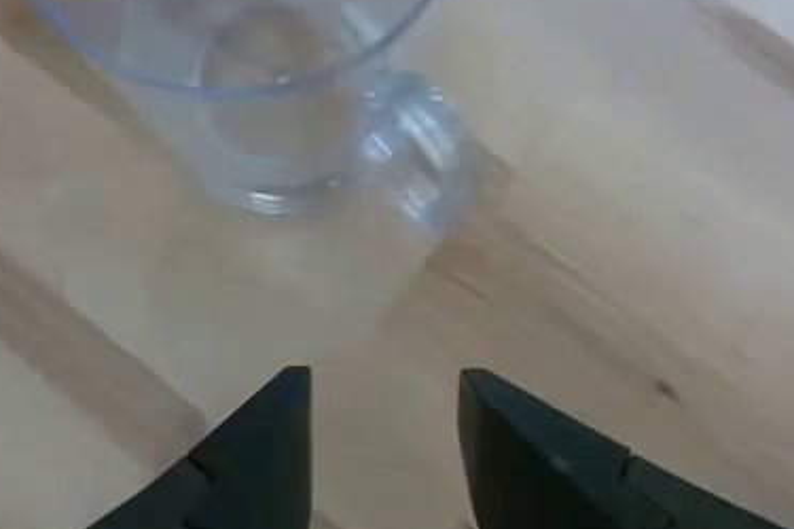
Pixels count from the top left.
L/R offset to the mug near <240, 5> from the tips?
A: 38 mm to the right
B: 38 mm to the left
B: 38 mm to the left
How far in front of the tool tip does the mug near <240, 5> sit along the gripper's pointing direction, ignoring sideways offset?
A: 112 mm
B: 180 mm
A: 112 mm
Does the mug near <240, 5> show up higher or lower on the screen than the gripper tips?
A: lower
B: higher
B: higher
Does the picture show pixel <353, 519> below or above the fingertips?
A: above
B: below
B: below
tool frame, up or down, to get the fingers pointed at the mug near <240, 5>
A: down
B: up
B: up
